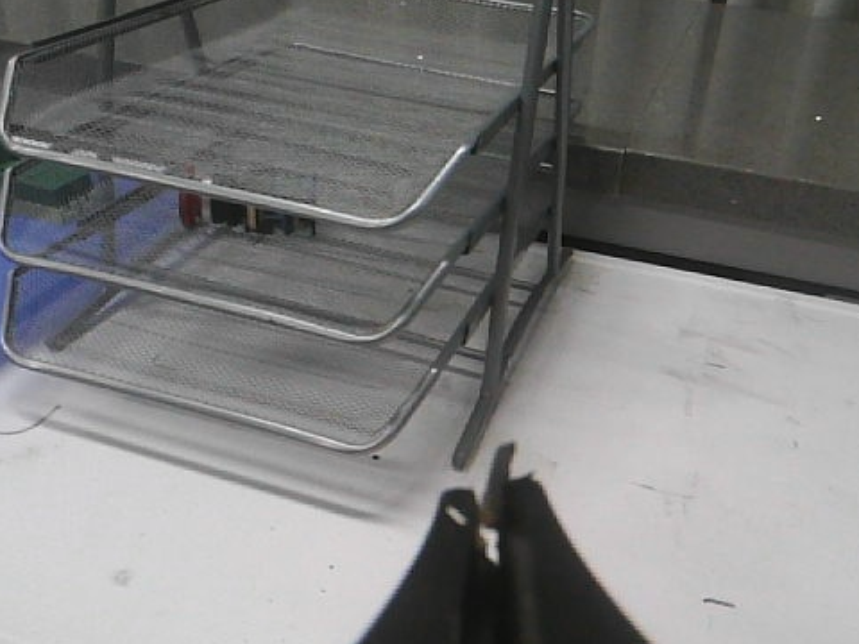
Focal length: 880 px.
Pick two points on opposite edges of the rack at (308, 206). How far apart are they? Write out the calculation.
True span ≈ 35.6 cm
Edge pixels: (6, 139), (561, 209)
Span in pixels = sqrt((561 - 6)^2 + (209 - 139)^2) = 559 px
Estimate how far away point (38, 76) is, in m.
0.498
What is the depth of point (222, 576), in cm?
42.8
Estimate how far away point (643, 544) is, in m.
0.468
